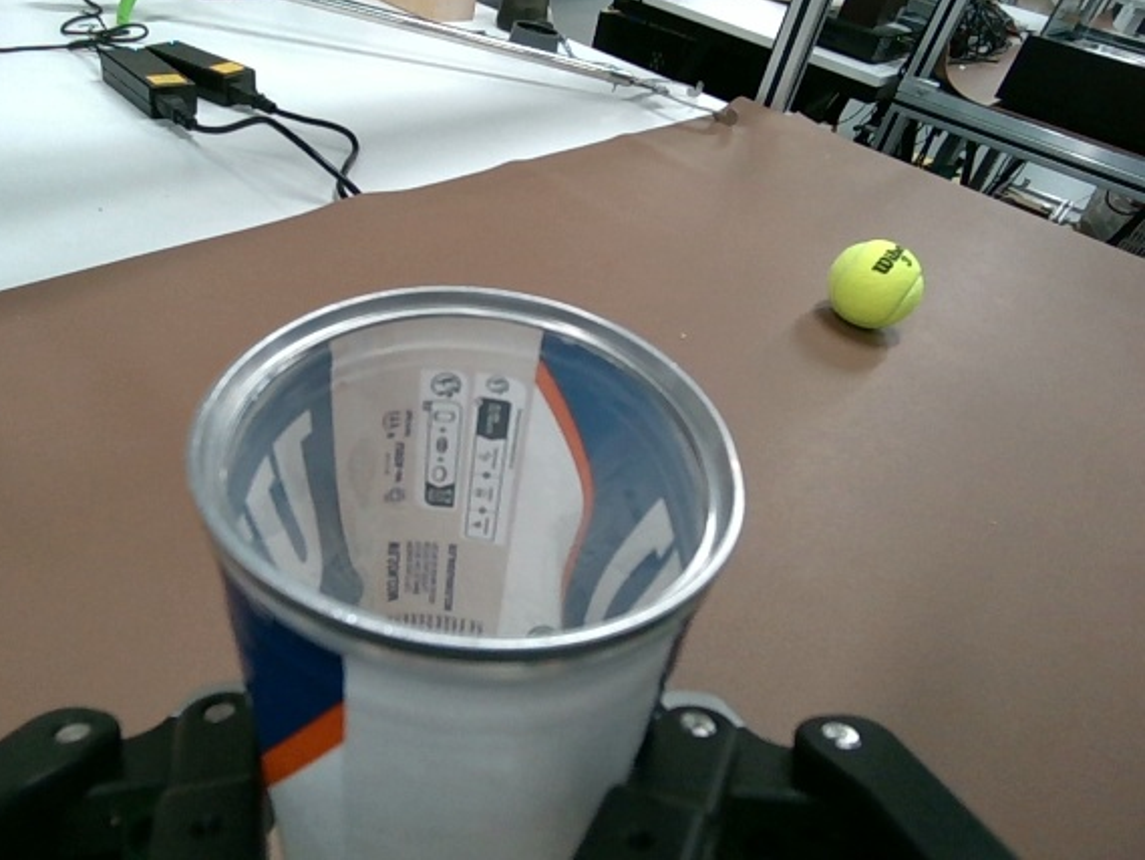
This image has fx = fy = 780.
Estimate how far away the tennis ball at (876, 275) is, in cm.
60.1
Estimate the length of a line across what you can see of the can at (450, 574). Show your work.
Physical span ≈ 6.5 cm
Edges: (224, 574), (715, 574)
Apparent span = 715 − 224 = 491 px
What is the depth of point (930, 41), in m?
1.51
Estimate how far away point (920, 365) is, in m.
0.59
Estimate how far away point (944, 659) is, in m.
0.36
